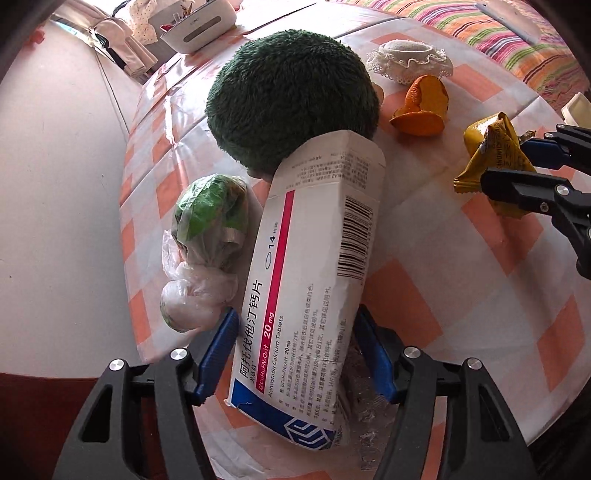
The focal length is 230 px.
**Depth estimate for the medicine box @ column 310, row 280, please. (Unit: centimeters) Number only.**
8.7

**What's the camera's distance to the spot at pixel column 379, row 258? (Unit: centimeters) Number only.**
13.1

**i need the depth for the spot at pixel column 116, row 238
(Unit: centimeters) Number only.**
43.8

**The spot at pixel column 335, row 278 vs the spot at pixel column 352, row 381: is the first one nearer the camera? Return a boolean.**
true

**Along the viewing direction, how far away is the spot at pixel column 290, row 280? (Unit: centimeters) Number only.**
9.4

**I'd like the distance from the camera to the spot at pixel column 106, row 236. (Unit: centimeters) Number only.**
40.9

